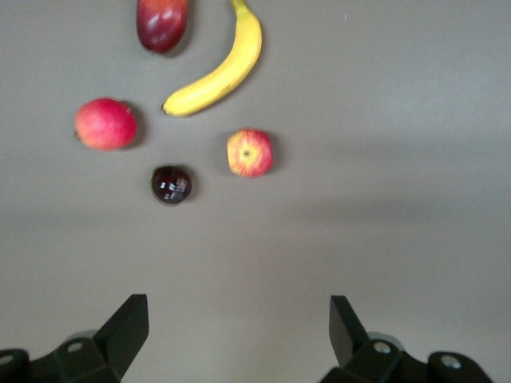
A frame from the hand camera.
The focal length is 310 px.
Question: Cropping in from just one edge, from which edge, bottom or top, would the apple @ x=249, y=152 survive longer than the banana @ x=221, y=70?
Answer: Top.

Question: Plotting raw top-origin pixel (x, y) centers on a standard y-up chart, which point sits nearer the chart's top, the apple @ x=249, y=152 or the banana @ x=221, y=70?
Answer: The apple.

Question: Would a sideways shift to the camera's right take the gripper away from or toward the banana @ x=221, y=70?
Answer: Away from.

